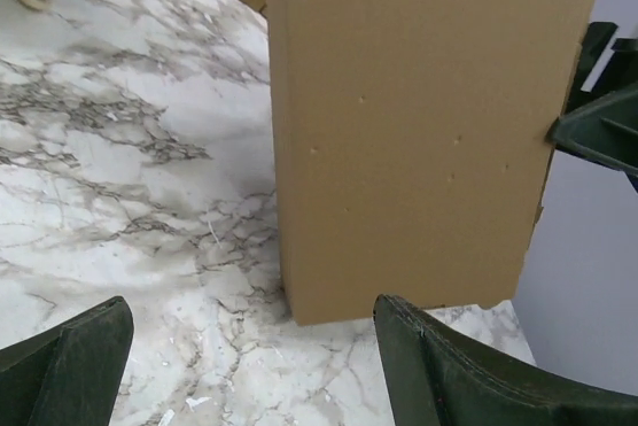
In the photo, the cardboard at (420, 82) is found to the right of the gripper.
Depth-wise, along the approach, the cardboard at (420, 82) lies in front of the fingers by 16.0 cm.
